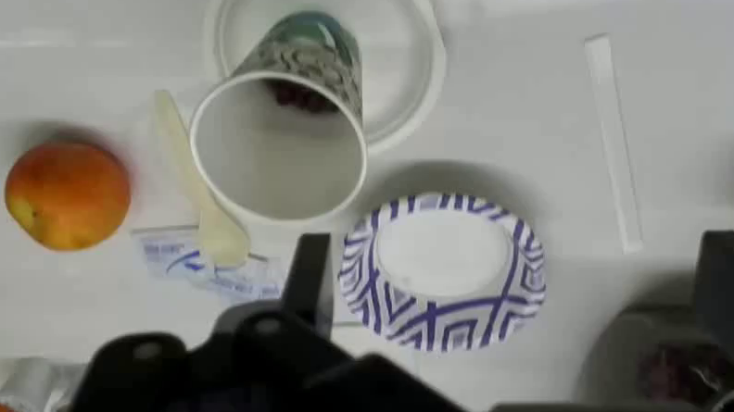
<question>Depth comparison between the surface at 575,152 and the surface at 256,252: which is farther?
a) the surface at 575,152 b) the surface at 256,252</question>
<answer>b</answer>
<question>Quick one: the surface at 392,377 nearer the lens than the surface at 500,301?
a) Yes b) No</question>
<answer>a</answer>
<question>Could you check which is nearer to the camera, the surface at 145,192 or the surface at 129,381?
a) the surface at 129,381 b) the surface at 145,192</question>
<answer>a</answer>
<question>Estimate the distance from the camera to the surface at 69,181.
a) 29.2 in b) 17.7 in</question>
<answer>b</answer>
